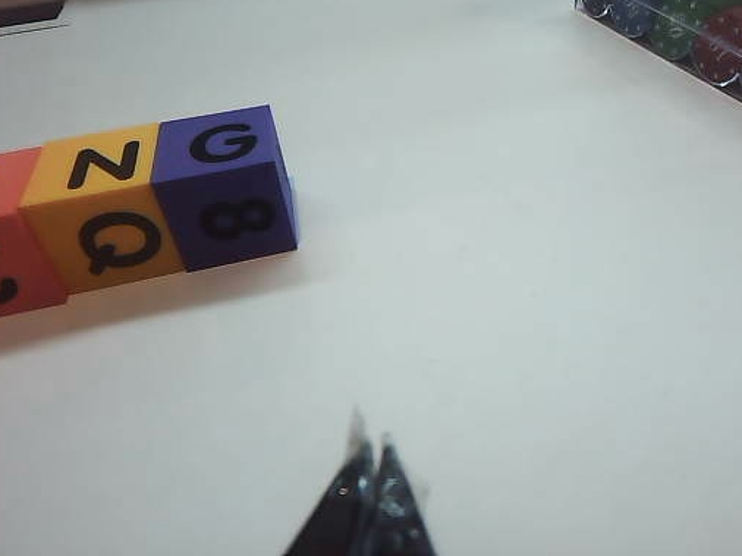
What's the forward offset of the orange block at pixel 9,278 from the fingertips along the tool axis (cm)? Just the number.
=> 15.9
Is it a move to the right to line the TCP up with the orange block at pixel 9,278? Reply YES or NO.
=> NO.
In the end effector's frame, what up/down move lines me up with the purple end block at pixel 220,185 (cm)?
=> down by 6.0
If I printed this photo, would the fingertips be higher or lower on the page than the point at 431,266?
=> Lower.
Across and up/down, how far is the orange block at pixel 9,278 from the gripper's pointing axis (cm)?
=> left by 17.5 / down by 9.4
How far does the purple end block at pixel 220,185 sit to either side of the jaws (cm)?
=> left by 8.6
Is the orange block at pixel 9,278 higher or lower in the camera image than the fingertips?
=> Higher.
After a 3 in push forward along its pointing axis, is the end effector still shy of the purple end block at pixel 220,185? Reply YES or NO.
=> YES.
